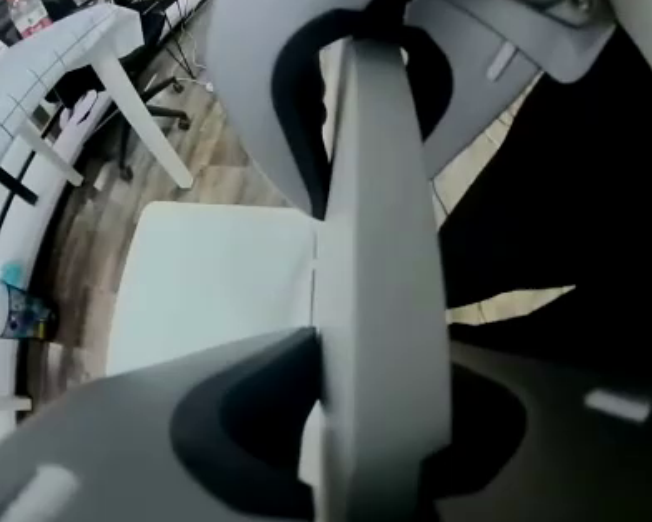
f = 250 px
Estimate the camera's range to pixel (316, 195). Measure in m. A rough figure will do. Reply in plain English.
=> Pixel (316, 195) is at a depth of 0.09 m.
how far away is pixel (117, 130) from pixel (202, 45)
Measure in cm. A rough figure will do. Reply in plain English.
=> A straight line from pixel (202, 45) to pixel (117, 130) would be 87 cm long.
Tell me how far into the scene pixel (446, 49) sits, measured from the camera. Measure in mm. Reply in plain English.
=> Seen from the camera, pixel (446, 49) lies at a depth of 43 mm.
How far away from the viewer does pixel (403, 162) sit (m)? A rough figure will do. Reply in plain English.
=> Pixel (403, 162) appears at a camera distance of 0.06 m.
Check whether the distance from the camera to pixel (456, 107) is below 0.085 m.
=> Yes
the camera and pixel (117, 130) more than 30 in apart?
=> Yes
